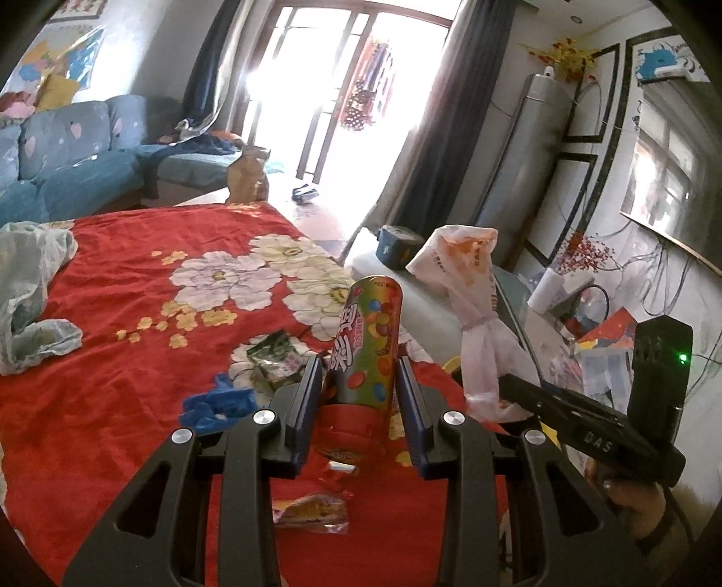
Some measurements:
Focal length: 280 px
A string stretched from point column 298, row 509 to point column 307, row 255 would measure 41.3 centimeters.
Measured point to point, point column 328, row 389 and point column 372, row 124 are 308.0 centimeters apart.
As the crow flies, point column 512, row 367 to point column 303, row 425 is 17.2 centimeters.
Point column 307, row 255 has a depth from the camera of 49.6 centimeters.
The distance between the lens and point column 298, row 509 is 16.0 centimeters.
